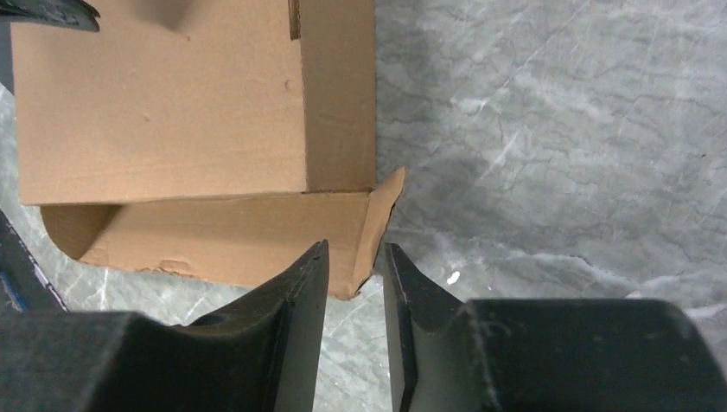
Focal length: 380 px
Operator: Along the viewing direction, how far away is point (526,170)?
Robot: 6.6 inches
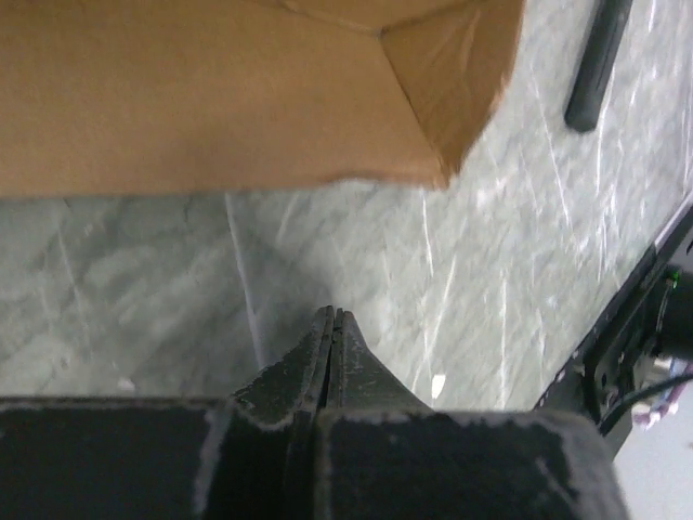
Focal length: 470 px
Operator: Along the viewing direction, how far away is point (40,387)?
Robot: 4.2 inches
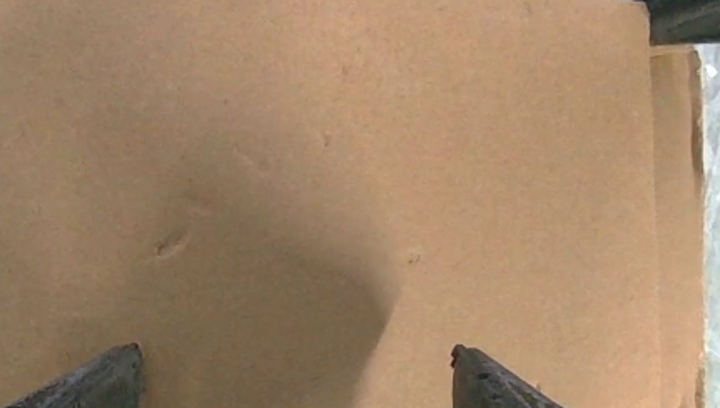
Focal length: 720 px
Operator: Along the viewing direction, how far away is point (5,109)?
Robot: 5.4 inches
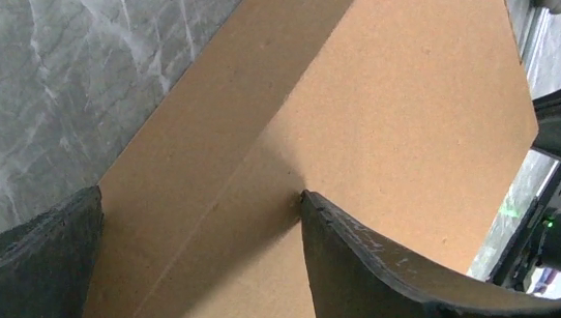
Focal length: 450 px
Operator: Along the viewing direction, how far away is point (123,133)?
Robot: 6.6 inches
